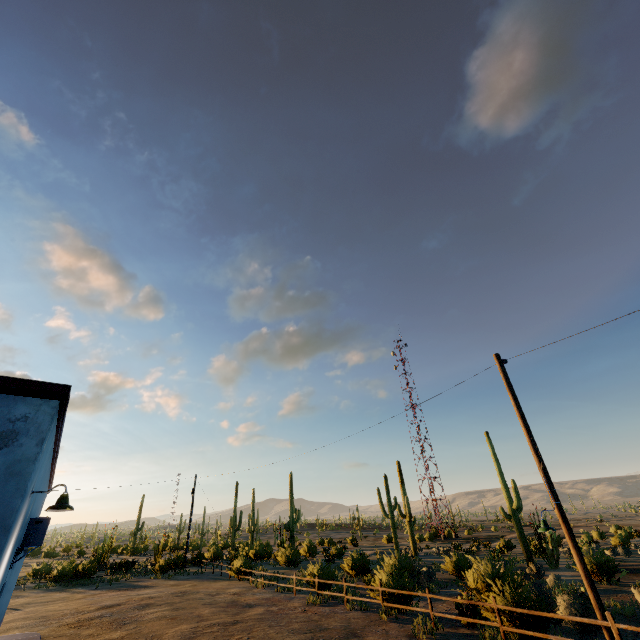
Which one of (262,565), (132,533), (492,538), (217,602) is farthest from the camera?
(492,538)

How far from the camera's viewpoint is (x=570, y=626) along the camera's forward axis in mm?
9953

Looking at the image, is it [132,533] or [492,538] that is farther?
[492,538]

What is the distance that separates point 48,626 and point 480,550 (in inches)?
1860

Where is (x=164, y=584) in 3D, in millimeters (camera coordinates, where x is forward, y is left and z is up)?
(25188, 12240, -20819)

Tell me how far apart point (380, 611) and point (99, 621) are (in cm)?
1202

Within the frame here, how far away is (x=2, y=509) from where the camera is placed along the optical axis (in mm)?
4449

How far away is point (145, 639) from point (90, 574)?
26.5 meters

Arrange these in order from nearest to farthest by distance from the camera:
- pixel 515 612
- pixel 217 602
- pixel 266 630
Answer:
pixel 515 612
pixel 266 630
pixel 217 602

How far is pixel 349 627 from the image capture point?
36.4 feet

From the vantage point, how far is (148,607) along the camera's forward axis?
15.9 metres

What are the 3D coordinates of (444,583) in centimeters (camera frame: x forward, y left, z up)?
(2105, -819, -1733)

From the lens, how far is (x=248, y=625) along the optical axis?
11.7 metres

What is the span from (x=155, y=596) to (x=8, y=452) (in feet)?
69.3

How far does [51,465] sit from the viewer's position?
9484 mm

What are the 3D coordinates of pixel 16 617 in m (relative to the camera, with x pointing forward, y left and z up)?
(15.77, 14.95, -14.66)

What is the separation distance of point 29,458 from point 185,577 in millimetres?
32335

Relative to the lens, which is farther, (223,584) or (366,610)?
(223,584)

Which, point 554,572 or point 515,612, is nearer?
point 515,612

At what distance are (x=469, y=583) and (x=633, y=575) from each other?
60.3 feet

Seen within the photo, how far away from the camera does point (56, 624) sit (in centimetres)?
1391

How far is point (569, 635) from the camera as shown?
9.62 m

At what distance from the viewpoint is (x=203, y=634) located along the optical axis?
10.7 m
